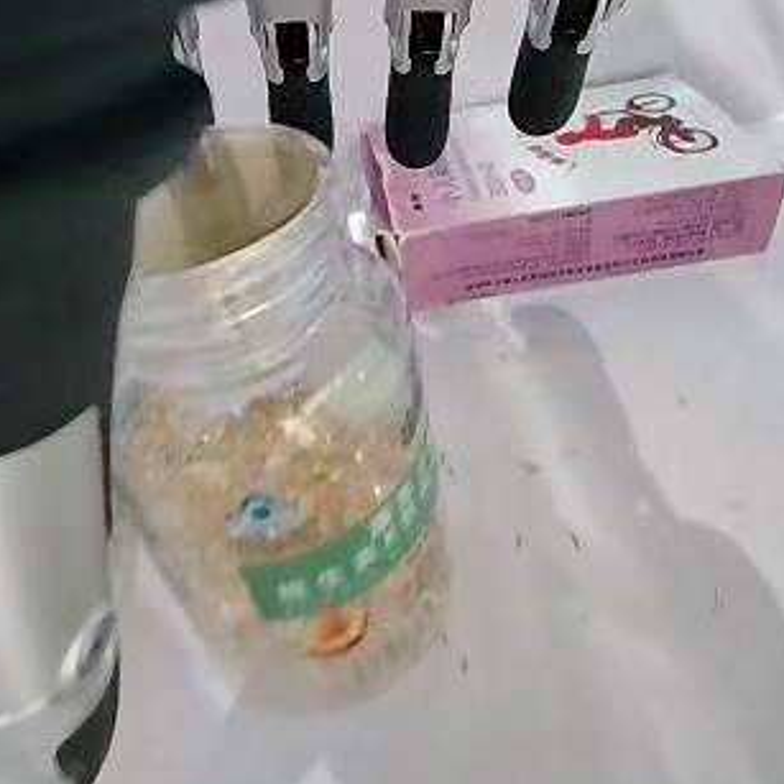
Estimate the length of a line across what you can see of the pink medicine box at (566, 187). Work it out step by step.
True size ≈ 11.1 cm
Opposite edges: (377, 220), (770, 153)
Apparent size = sqrt((770 - 377)^2 + (220 - 153)^2) = 399 px
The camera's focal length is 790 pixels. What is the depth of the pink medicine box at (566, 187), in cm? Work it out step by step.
Depth = focal length * true size / apparent size = 790 * 11.1 / 399 = 22.0 cm
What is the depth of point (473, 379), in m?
0.207
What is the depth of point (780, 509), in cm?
16.6
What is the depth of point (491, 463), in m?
0.185
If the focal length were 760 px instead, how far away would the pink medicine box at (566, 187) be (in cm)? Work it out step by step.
Depth = focal length * true size / apparent size = 760 * 11.1 / 399 = 21.1 cm
